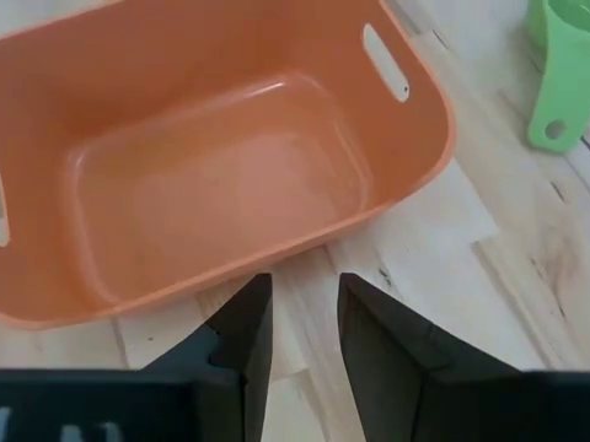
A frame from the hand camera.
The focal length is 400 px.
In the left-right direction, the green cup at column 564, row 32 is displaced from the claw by 17 centimetres right.
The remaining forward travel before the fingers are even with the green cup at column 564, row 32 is 17 centimetres.
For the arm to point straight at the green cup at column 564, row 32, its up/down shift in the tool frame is 8 centimetres up.
